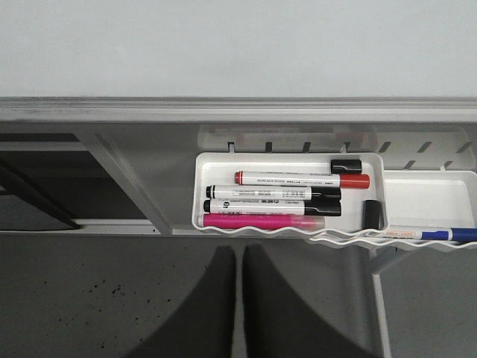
Query: How far does the marker at pixel (244, 178) sit to either side of the jaws? Reply in plain English.
Result: Measured left/right from the fingertips, the marker at pixel (244, 178) sits 0.006 meters right.
Query: How much further along its pointing direction must the tool tip go to reach the level of the marker at pixel (244, 178)? Reply in plain English.
Result: The fingertips would draw level with the marker at pixel (244, 178) after a forward move of 0.270 meters.
